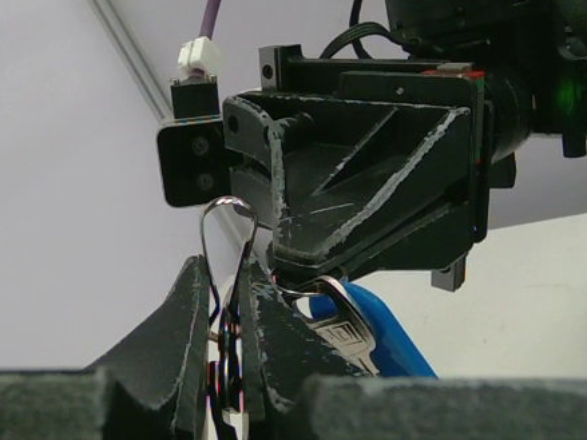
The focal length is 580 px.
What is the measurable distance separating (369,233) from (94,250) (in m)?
0.728

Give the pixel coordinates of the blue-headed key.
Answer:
(387,335)

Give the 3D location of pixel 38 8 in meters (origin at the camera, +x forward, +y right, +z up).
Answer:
(0.784, -0.364, 0.301)

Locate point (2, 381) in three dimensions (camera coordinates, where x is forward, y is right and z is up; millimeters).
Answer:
(33, -17, -9)

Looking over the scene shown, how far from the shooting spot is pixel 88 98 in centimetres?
83.7

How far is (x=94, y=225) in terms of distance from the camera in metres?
0.823

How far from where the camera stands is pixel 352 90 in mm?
214

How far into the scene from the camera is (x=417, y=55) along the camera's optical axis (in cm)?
27.0

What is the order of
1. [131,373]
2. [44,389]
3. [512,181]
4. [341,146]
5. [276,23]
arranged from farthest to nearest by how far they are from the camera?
[276,23]
[512,181]
[341,146]
[131,373]
[44,389]

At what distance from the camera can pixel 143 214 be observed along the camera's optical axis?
90.2 cm

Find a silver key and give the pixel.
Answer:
(344, 328)

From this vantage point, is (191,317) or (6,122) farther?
(6,122)

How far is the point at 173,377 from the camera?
0.073 m

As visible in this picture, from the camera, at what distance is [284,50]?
0.796ft

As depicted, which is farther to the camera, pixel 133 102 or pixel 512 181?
pixel 133 102

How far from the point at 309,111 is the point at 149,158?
2.444 feet

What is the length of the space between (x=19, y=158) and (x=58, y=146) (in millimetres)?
64

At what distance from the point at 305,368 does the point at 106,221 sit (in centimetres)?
81.2

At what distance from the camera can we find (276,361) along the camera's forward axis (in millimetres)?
81
